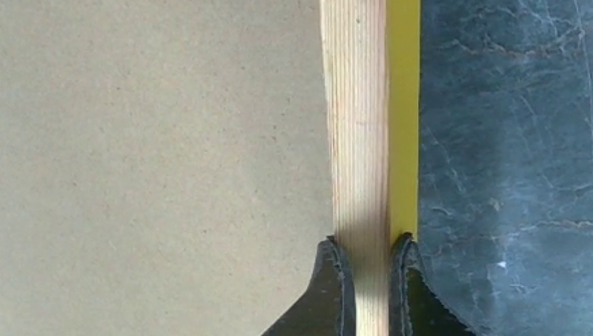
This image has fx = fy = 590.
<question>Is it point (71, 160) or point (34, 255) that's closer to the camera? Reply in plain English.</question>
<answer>The nearer one is point (71, 160).</answer>
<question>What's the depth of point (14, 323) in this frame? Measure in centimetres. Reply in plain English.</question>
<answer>It's 30.6 centimeters away.</answer>
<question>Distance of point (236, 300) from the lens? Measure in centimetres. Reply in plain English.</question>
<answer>Close to 22.9 centimeters.</answer>
